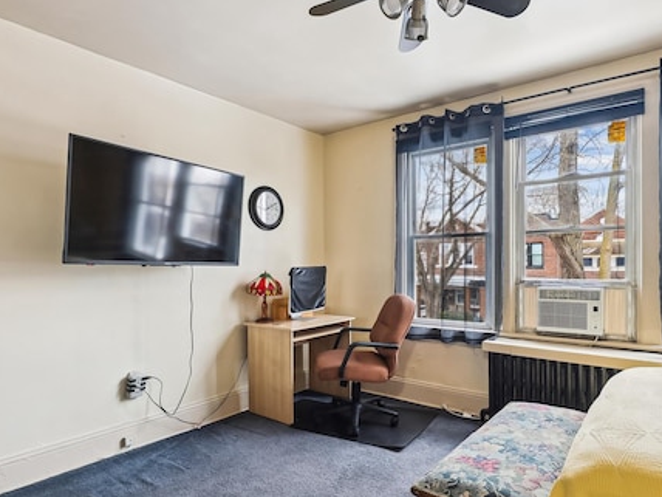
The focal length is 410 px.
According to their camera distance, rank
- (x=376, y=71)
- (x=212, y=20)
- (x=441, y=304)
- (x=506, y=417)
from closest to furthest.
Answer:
(x=506, y=417)
(x=212, y=20)
(x=376, y=71)
(x=441, y=304)

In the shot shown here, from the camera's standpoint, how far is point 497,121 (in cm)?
313

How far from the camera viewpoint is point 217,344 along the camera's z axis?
3.36 m

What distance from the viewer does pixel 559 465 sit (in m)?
1.44

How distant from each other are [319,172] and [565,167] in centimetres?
232

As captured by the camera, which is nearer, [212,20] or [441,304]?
[212,20]

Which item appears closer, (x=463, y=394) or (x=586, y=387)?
(x=586, y=387)

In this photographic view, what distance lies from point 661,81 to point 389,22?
5.73ft

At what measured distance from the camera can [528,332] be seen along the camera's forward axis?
9.78 feet

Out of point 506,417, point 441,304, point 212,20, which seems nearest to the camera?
point 506,417

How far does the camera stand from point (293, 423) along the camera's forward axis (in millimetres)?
3145

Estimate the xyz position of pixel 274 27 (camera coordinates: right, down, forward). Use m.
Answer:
(-0.31, -1.25, 2.37)

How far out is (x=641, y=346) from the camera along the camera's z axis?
2486 mm

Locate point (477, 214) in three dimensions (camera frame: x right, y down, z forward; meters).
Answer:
(1.21, -0.28, 3.27)

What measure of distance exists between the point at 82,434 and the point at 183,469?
66 centimetres

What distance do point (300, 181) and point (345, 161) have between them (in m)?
0.50

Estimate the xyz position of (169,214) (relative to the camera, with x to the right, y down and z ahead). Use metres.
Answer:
(-1.02, -0.22, 2.74)

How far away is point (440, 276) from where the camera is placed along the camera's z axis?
3.47 metres

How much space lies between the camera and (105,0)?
7.23ft

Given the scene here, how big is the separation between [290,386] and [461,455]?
1813mm

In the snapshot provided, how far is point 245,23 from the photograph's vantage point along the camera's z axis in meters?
2.35

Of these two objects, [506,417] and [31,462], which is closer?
[506,417]

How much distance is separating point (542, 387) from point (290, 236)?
8.11 ft
